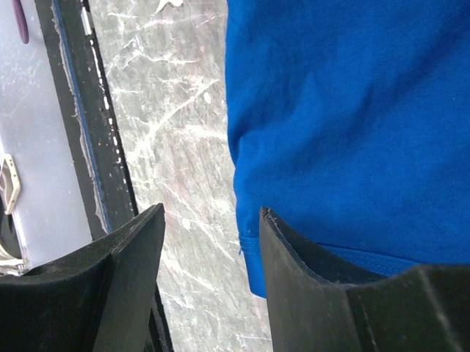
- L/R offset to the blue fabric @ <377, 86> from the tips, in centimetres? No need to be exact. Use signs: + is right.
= 7
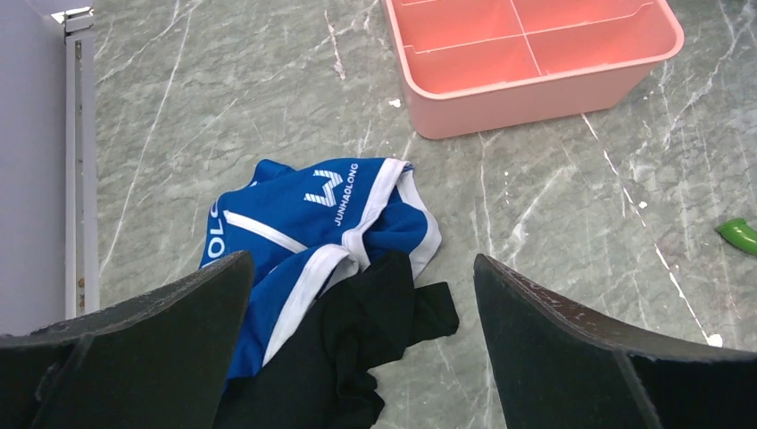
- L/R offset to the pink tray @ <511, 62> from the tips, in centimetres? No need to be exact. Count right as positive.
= 13
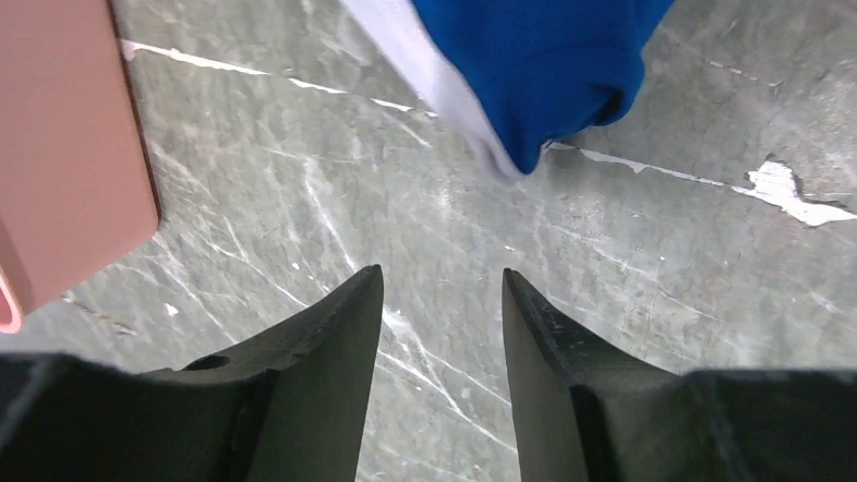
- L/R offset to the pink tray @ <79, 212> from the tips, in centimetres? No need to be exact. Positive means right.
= -18
